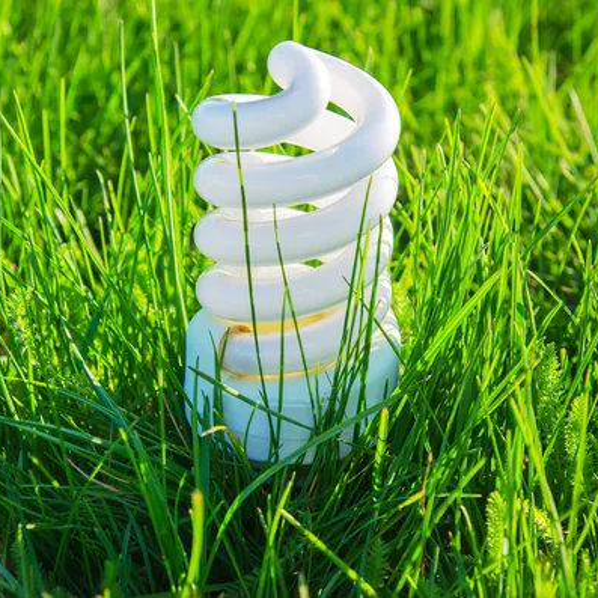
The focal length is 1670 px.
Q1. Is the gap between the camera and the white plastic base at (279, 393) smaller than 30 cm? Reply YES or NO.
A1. NO.

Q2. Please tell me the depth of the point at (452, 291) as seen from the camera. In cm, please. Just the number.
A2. 43.4

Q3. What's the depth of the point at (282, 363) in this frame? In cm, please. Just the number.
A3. 40.7

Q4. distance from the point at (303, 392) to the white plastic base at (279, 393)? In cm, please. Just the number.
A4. 1.1

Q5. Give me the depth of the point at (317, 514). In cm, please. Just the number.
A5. 42.2

